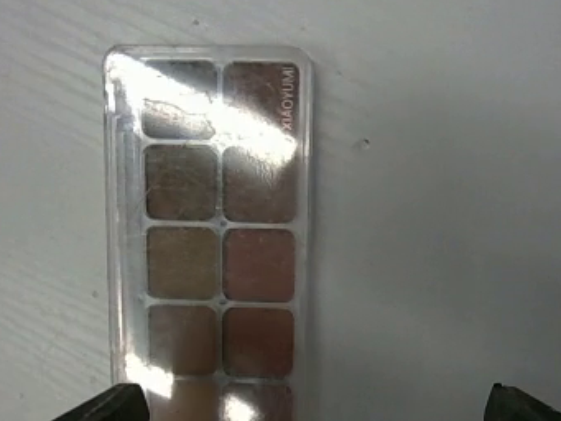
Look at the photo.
<question>how far is the palette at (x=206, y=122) in front of gripper along the direction its pointing</question>
<answer>6.3 cm</answer>
<question>Lateral offset direction of the palette relative to the TCP: left or right?</question>
<answer>left</answer>
